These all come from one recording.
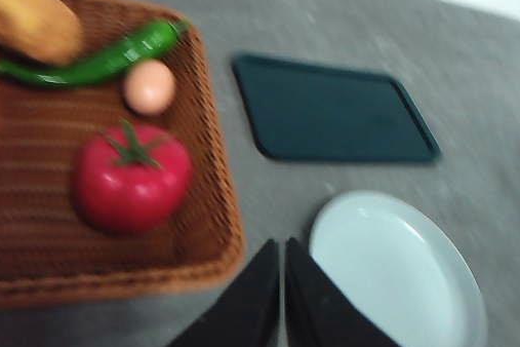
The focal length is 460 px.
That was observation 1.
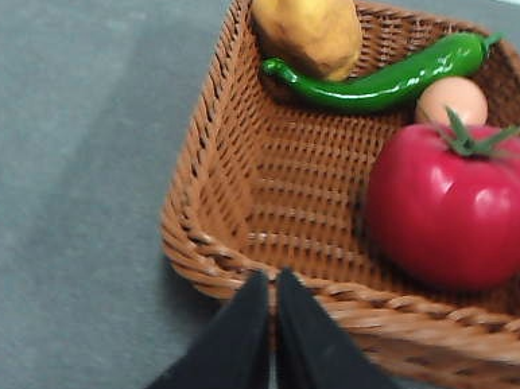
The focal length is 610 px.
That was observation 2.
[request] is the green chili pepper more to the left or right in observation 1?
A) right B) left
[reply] B)
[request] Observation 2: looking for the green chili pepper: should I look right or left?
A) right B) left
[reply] A)
